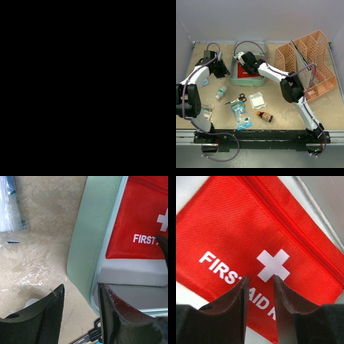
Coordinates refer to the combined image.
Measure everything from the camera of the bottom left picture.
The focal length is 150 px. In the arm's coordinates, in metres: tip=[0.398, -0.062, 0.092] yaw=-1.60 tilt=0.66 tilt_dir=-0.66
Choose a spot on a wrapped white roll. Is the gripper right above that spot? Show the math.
Wrapped white roll: at (1, 204)
Going straight down, the gripper lands at: (79, 281)
Offset right in the image ≈ -0.064 m
Offset up in the image ≈ 0.076 m
Image right, in the arm's axes = (cos(yaw), sin(yaw)) = (cos(-1.60), sin(-1.60)) = (-0.029, -1.000)
Image up, in the arm's axes = (-sin(yaw), cos(yaw)) = (1.000, -0.029)
Move = offset right * image right + offset up * image up = -0.064 * (-0.029, -1.000) + 0.076 * (1.000, -0.029) = (0.078, 0.062) m
Goal = tip + move = (0.398, -0.062) + (0.078, 0.062) = (0.476, 0.000) m
Length of the move = sqrt(0.078^2 + 0.062^2) = 0.100 m
Lined up (within 0.02 m)? 0.100 >= 0.02, so no
